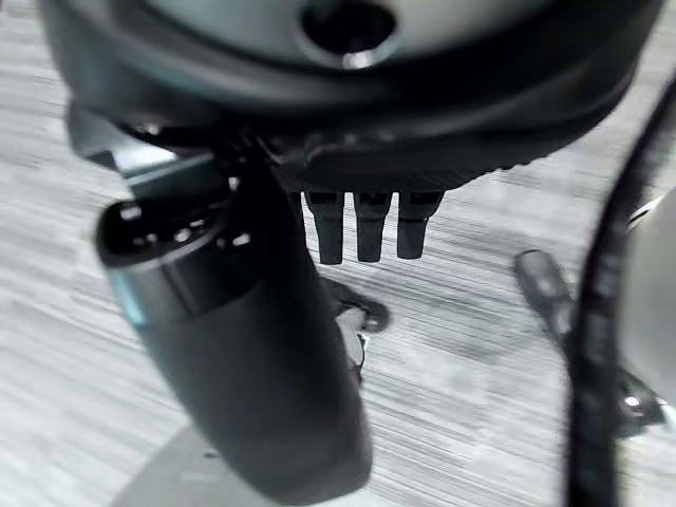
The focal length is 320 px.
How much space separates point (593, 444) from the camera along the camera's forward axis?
0.099 meters

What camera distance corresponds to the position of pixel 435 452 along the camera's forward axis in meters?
0.618

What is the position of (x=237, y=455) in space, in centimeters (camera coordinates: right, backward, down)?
(-2.5, -8.0, 4.8)

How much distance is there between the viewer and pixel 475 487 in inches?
23.93

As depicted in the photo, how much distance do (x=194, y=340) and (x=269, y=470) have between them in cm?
4.9

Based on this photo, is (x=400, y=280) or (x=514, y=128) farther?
(x=400, y=280)

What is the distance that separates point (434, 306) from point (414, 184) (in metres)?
0.523

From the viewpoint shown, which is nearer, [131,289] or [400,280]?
[131,289]

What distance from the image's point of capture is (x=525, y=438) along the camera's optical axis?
0.570 metres

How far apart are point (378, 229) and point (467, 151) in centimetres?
11.0

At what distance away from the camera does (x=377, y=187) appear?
0.095 metres

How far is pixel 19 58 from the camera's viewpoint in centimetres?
72.0

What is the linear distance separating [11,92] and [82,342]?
627 mm

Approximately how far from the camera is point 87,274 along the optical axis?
75.5 cm

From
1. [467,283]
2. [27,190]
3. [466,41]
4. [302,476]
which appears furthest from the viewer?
[27,190]

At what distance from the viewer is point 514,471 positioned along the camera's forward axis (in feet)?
1.914

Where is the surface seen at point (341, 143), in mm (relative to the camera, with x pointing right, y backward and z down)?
(1, -64, -25)

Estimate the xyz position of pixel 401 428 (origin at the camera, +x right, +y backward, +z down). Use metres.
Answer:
(0.128, -0.630, 0.323)

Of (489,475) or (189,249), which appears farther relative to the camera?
(489,475)

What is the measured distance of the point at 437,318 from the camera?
22.93 inches

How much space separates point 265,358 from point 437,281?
540mm

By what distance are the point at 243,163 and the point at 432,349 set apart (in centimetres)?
59.1

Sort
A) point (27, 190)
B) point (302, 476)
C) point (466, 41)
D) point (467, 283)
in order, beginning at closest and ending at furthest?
1. point (466, 41)
2. point (302, 476)
3. point (467, 283)
4. point (27, 190)
